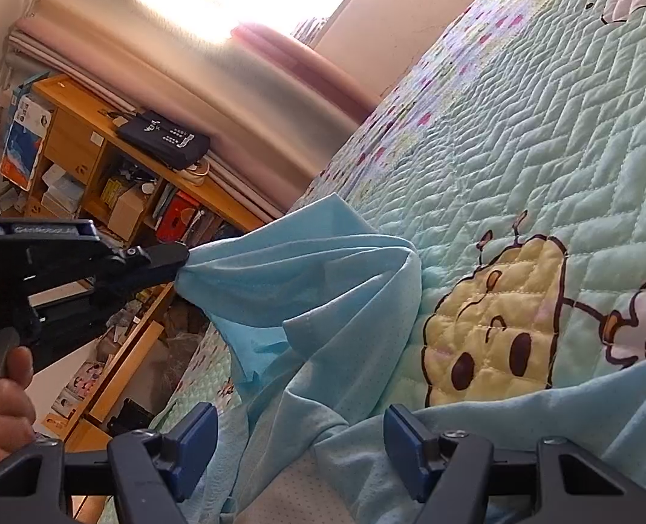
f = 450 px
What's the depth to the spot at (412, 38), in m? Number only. 1.87
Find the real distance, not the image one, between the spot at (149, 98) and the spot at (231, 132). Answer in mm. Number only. 480
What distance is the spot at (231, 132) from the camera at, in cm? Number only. 207
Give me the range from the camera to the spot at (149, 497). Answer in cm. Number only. 6
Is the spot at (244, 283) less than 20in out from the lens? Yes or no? yes
